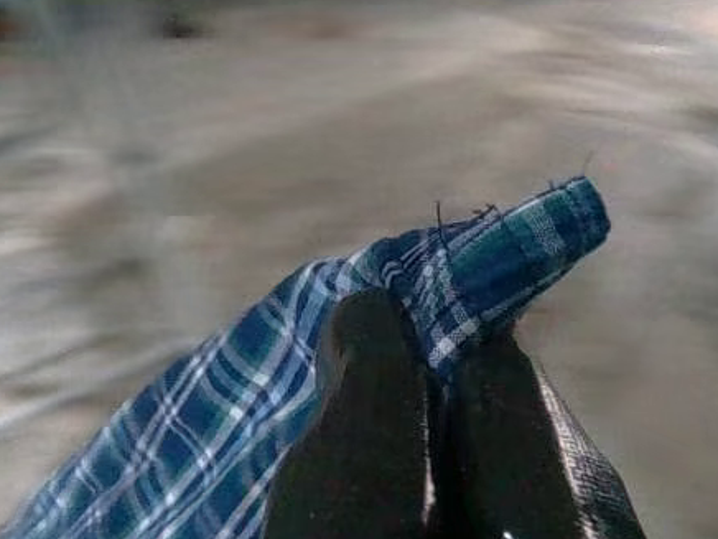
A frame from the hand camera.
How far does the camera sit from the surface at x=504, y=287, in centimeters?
The surface at x=504, y=287 sits about 7.9 cm away.
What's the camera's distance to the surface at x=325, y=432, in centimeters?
Depth: 6.4 cm.
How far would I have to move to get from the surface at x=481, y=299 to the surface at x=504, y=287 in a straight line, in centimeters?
About 0.3 cm apart.
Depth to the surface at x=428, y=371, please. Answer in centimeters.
It's 7.3 cm away.
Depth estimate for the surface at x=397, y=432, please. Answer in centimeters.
6.3 cm from the camera.
